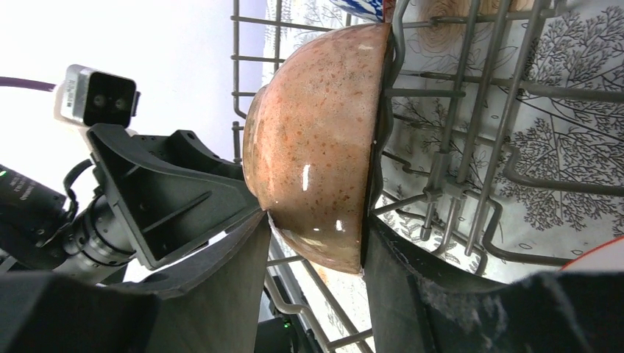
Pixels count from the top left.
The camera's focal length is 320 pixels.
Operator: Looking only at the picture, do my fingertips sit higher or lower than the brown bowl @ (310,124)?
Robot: lower
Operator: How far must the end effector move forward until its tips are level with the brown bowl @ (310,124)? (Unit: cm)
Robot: 1.0
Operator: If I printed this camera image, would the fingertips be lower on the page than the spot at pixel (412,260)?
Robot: no
